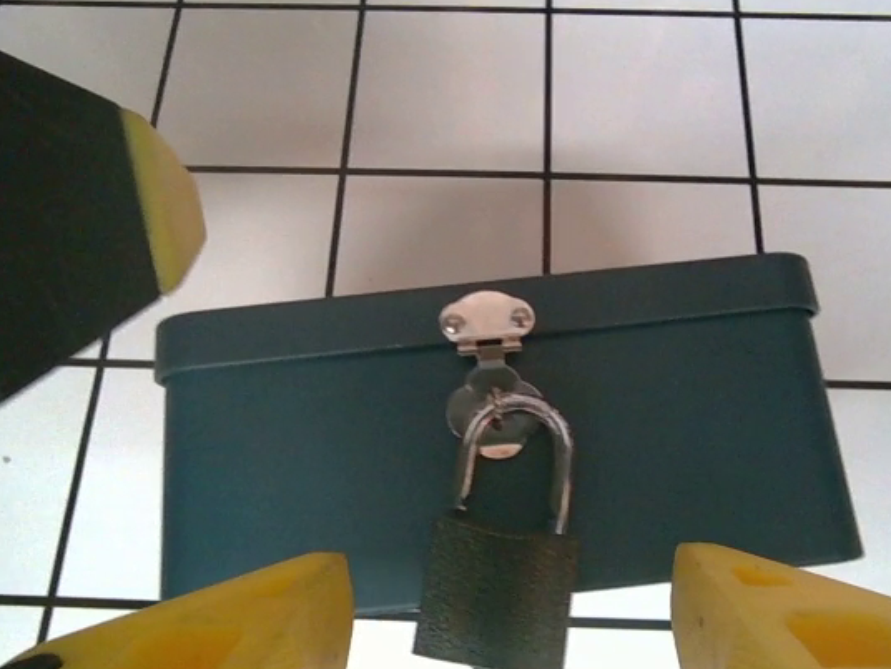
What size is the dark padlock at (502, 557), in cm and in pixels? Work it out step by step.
True size ~ 5.7 cm
Opposite edges: (486, 668), (526, 396)
Apparent size = sqrt((526 - 486)**2 + (668 - 396)**2) = 275 px
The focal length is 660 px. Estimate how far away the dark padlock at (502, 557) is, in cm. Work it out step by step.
Distance from the camera = focal length * true size / apparent size = 660 * 5.7 / 275 = 13.7 cm
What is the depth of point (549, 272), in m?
0.30
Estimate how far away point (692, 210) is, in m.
0.31
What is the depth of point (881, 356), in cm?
29.0
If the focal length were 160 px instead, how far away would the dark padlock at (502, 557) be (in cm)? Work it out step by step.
Distance from the camera = focal length * true size / apparent size = 160 * 5.7 / 275 = 3.3 cm
